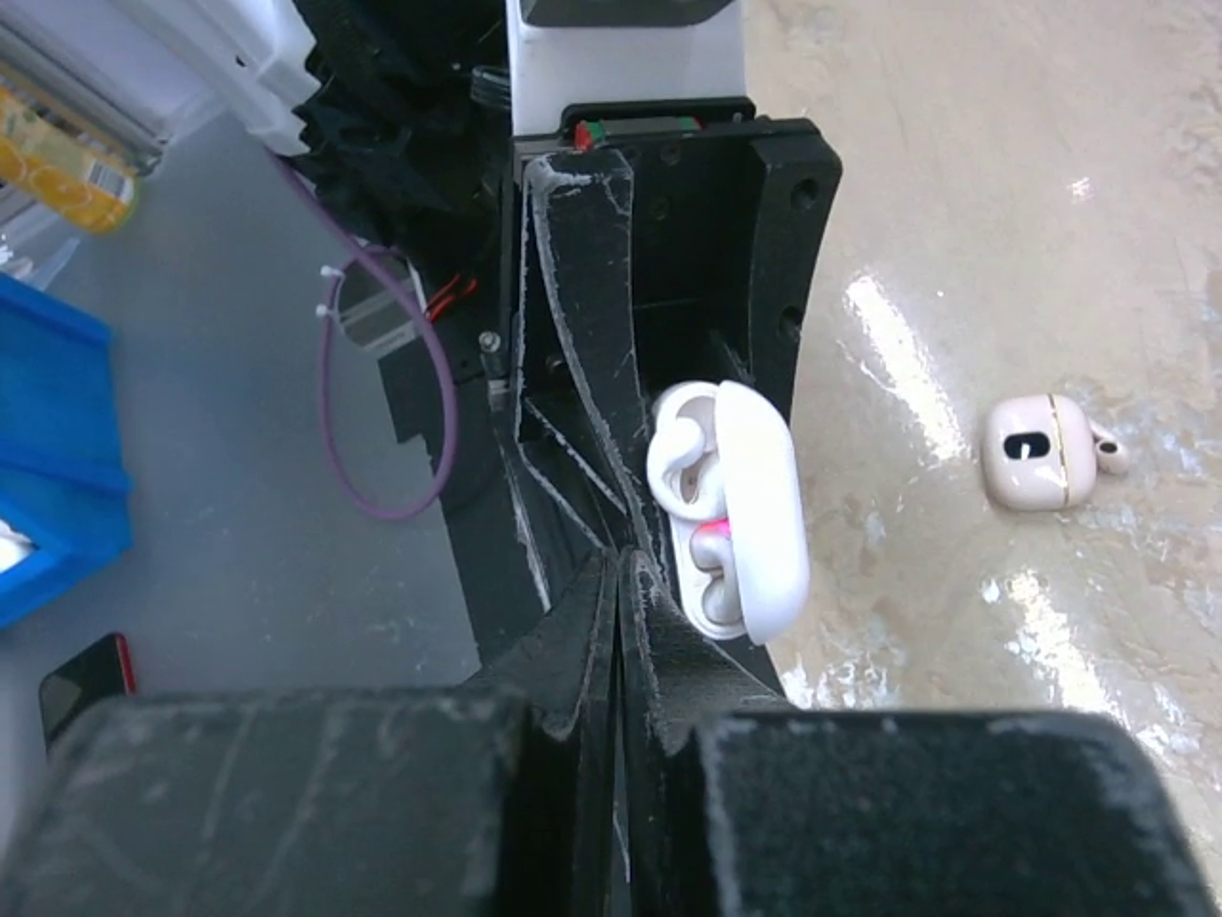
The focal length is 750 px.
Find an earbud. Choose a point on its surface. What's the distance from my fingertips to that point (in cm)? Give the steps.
Where the fingertips would meet: pixel (619, 560), depth ≈ 14.9 cm
Earbud: pixel (676, 457), depth ≈ 17.7 cm
Ahead = object depth - fingertip depth = 17.7 - 14.9 = 2.8 cm
Right of the fingertips ≈ 1.3 cm
Down from the fingertips ≈ -2.1 cm
Straight-line distance = √(ahead² + right² + down²) = √(2.8² + 1.3² + (-2.1)²) = 3.7 cm
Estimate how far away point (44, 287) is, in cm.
65.0
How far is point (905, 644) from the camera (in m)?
0.354
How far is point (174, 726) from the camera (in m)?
0.033
